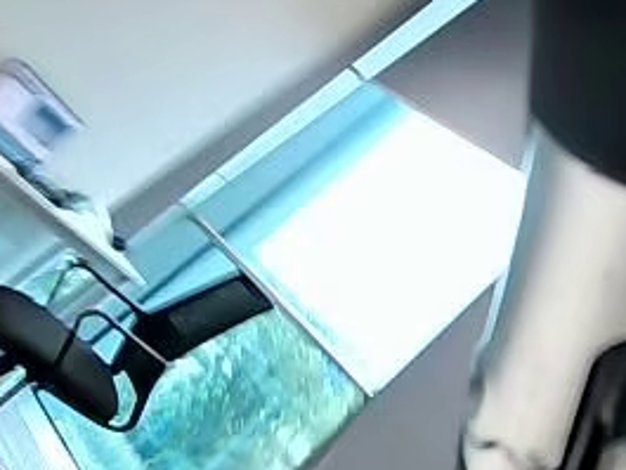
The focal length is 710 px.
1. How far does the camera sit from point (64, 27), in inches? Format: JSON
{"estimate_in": 79.8}
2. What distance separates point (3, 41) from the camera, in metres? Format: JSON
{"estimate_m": 1.996}
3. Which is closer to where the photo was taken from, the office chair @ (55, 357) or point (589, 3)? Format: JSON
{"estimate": "point (589, 3)"}
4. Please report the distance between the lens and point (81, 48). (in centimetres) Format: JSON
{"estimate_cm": 207.8}
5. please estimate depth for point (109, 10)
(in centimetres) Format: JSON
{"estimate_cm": 203.9}
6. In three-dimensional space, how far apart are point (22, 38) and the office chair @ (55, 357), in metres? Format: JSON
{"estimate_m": 0.793}
